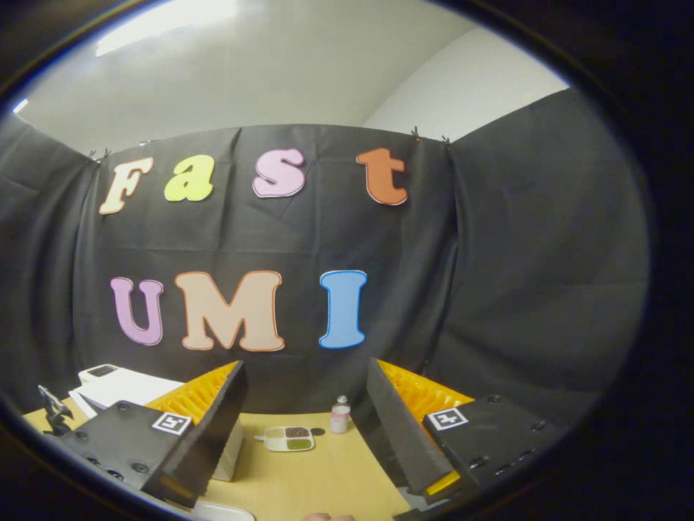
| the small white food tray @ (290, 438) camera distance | 51.7 centimetres |
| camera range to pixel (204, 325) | 62.5 centimetres |
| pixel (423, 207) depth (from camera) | 84.1 centimetres |
